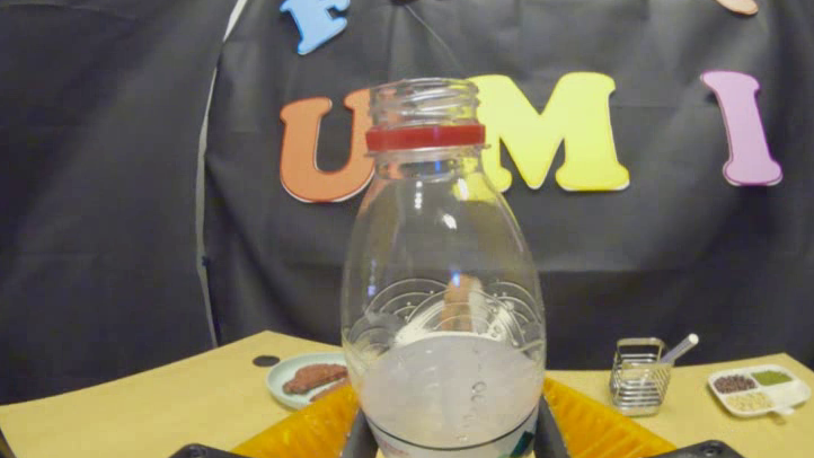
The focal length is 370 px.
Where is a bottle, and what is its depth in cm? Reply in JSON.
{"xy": [444, 333], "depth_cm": 9.0}
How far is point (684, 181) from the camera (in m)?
0.59
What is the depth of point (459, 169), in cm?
9.3
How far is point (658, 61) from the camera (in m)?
0.62
